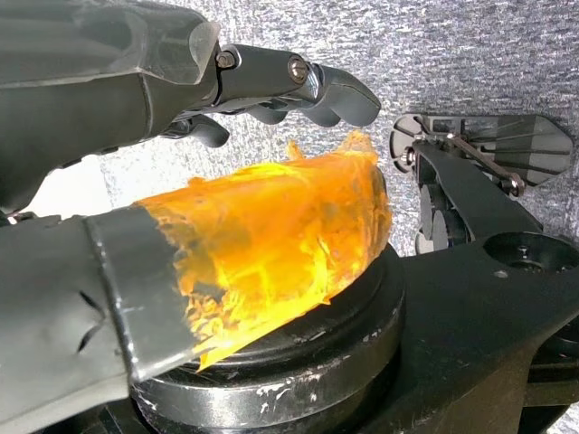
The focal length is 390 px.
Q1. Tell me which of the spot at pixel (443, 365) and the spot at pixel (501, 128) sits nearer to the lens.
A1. spot at pixel (443, 365)

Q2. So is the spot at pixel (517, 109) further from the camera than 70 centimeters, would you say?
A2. No.

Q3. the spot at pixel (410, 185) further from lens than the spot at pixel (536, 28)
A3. Yes.

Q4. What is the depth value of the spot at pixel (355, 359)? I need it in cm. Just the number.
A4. 11.2

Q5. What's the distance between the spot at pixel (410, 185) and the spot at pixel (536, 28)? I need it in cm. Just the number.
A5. 26.9

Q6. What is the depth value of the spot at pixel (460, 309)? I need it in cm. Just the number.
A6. 17.9

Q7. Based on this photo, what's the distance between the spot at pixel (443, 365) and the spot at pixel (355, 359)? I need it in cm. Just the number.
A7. 5.5

